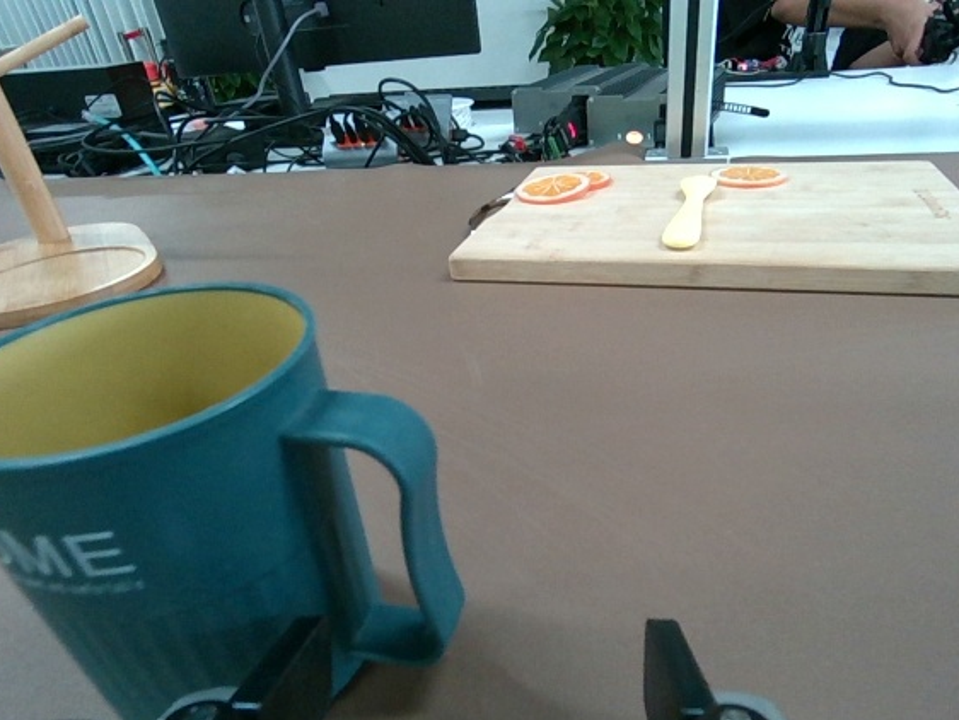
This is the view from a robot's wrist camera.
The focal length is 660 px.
Is the dark teal cup at 168,504 within a radius of 5.9 cm around the gripper fingertips? (Y/N)
N
left or right of the jaws: the rectangular wooden cutting board at 850,226
right
would 60 cm of forward travel leave the gripper short of the rectangular wooden cutting board at 850,226
(Y/N)
N
From the wrist camera's point of view, how high or low is the rectangular wooden cutting board at 850,226 relative to the gripper's aim? A rough figure will do.
up: 16 cm
